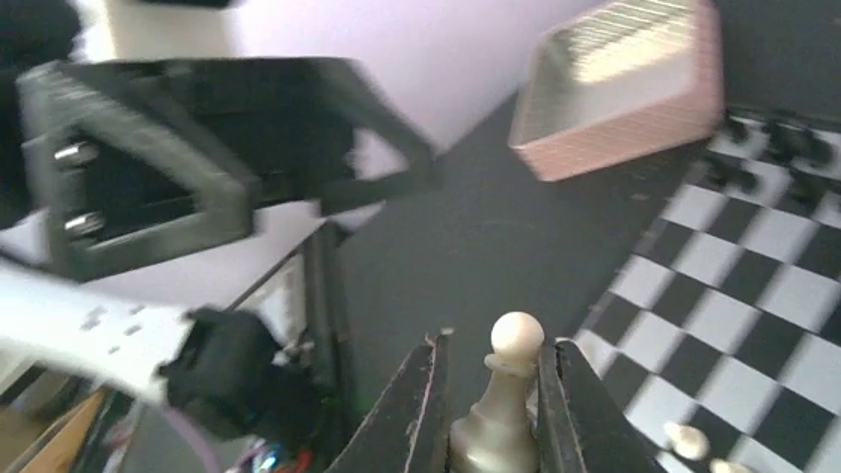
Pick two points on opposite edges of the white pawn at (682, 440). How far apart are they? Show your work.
Actual span ≈ 2.1 cm
Endpoints: (668, 437), (709, 448)
Span in pixels = √((709 − 668)² + (448 − 437)²) = 42 px
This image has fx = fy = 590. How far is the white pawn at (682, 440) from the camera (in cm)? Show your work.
Distance = focal length × actual span / span in pixels = 590 × 2.1 / 42 = 29.5 cm
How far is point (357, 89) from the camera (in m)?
0.221
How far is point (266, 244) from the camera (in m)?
0.796
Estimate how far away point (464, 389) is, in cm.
45.7
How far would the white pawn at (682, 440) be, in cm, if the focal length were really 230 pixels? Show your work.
Distance = focal length × actual span / span in pixels = 230 × 2.1 / 42 = 11.5 cm
